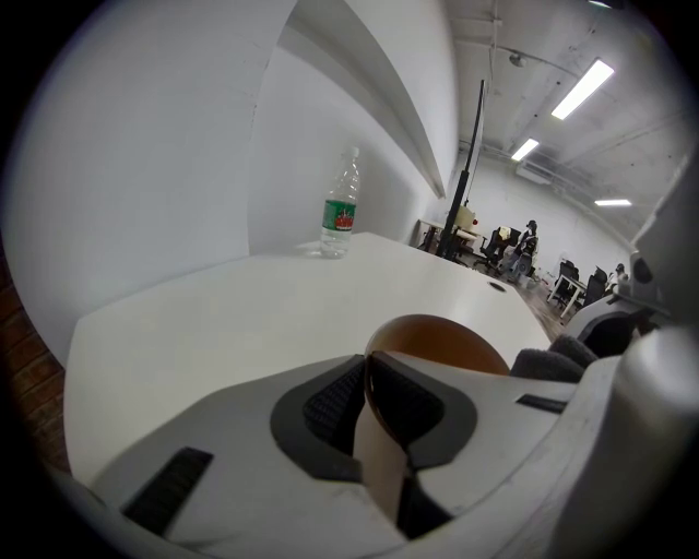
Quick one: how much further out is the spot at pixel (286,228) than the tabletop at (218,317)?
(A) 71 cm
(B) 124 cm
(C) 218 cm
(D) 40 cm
D
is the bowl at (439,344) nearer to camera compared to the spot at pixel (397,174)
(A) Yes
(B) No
A
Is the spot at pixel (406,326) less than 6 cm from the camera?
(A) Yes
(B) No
B
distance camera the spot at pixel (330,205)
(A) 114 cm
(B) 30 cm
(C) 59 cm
B
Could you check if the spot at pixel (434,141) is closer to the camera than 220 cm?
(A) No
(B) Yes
B
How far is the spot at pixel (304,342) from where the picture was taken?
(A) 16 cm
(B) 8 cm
A
